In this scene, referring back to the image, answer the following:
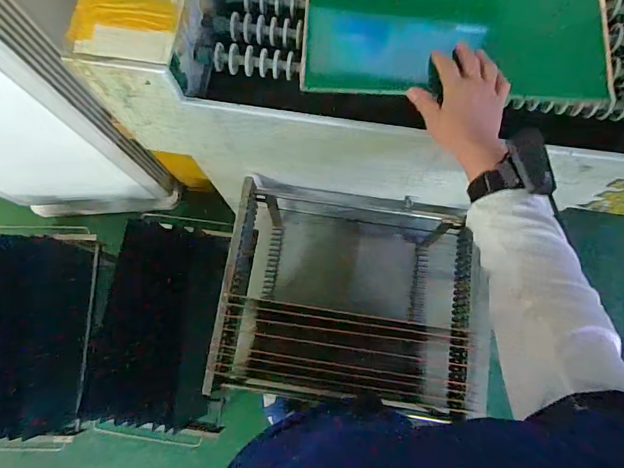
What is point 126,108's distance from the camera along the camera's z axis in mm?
636

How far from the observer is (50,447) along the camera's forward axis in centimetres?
116.6

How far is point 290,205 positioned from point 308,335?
332mm

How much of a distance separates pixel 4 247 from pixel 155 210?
46.9 cm

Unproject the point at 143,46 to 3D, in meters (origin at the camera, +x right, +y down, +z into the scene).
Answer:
(-0.219, -0.243, 0.537)

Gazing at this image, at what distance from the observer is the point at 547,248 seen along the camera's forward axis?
1.409 feet

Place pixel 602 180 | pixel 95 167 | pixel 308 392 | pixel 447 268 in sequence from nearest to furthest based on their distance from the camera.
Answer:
pixel 602 180 < pixel 308 392 < pixel 447 268 < pixel 95 167

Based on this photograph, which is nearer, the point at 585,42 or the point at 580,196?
the point at 585,42

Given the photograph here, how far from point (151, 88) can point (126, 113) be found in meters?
0.10

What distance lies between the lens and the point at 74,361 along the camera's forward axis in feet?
4.12

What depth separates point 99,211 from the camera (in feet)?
4.90

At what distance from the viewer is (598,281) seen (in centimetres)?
85.4

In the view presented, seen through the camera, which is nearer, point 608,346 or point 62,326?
point 608,346

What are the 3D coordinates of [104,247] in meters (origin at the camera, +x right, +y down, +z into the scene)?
(-0.692, 0.046, 1.360)

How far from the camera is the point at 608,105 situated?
57.4 centimetres

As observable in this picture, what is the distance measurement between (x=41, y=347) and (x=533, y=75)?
58.02 inches

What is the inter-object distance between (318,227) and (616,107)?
25.58 inches

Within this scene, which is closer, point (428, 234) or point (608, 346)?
point (608, 346)

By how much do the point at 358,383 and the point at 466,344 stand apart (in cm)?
22.2

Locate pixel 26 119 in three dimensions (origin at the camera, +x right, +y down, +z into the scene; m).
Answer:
(-0.856, -0.344, 1.236)

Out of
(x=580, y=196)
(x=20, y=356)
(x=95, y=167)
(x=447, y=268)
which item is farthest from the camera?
(x=95, y=167)

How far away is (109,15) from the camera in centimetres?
54.0

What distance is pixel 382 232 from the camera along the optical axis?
3.435ft
